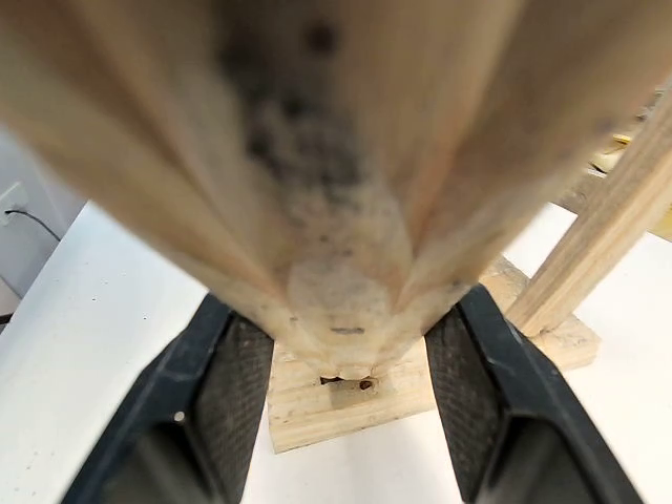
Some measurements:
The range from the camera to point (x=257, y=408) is 8 cm.
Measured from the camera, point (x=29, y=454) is 20 cm away.
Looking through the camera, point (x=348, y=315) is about 6 cm away.
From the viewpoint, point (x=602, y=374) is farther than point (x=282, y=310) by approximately 16 cm.
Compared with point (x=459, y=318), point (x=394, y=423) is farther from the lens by 13 cm.
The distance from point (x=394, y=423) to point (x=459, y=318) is 16 cm.
